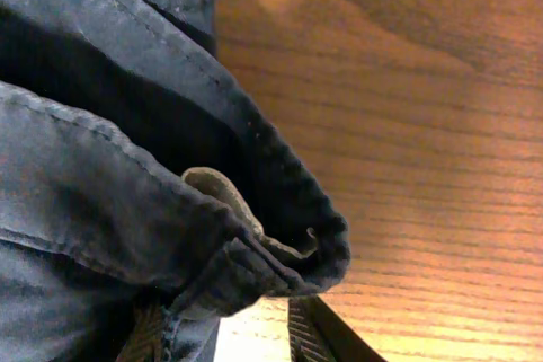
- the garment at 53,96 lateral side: left
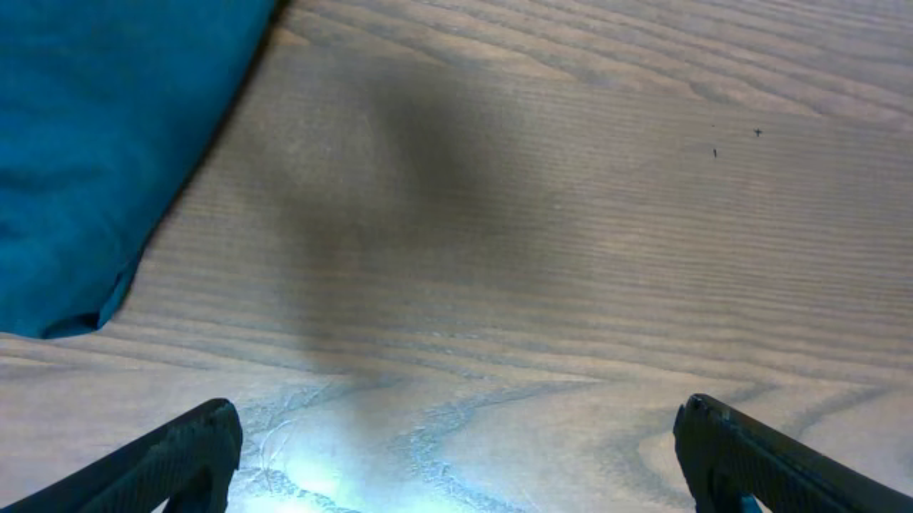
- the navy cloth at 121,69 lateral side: left
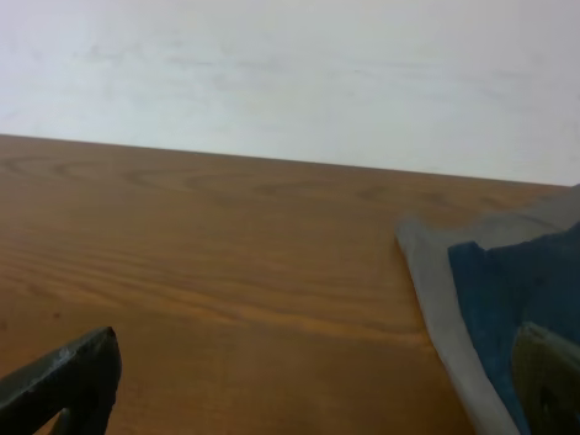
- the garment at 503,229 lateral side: right
